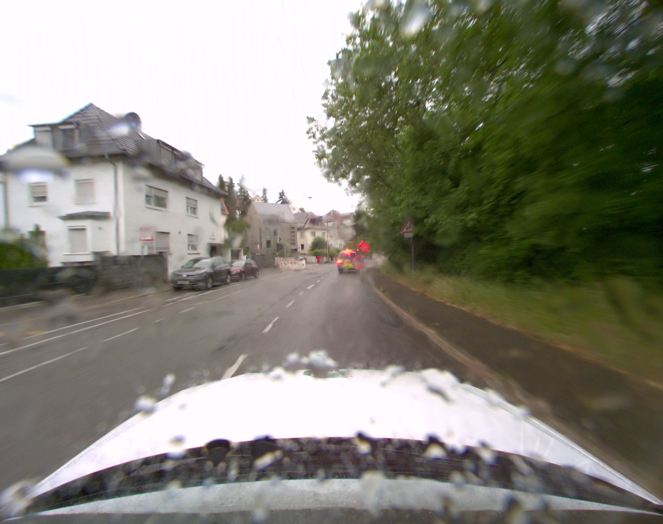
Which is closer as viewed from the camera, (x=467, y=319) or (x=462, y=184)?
(x=467, y=319)

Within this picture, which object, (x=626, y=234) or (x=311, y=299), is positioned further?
(x=311, y=299)

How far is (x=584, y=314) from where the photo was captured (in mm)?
4824

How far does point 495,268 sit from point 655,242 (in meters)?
3.95

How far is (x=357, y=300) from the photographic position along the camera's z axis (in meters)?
10.5

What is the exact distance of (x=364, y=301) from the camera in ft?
33.3

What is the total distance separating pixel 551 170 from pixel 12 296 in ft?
49.1

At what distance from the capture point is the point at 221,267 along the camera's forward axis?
1622cm

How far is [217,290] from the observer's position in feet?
45.9

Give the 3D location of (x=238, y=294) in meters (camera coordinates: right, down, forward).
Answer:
(-3.87, 1.33, 12.25)

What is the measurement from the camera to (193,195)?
2412 cm

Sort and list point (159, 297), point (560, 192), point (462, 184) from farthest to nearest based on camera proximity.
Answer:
point (159, 297) → point (462, 184) → point (560, 192)

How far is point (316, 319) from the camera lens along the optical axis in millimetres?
7429

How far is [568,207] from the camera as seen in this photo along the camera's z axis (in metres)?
4.89

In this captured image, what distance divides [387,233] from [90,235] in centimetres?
1739

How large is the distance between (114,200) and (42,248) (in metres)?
4.57

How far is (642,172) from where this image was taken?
445 cm

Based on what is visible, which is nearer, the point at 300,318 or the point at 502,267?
the point at 300,318

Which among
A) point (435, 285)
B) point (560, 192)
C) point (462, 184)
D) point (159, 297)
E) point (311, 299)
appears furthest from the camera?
point (159, 297)

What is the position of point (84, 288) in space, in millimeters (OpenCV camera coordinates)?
(-10380, 1079, 12169)

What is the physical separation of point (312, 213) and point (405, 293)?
2607 inches

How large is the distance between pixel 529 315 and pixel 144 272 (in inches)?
667

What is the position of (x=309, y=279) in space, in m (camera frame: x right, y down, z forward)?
(-1.49, 1.15, 19.86)
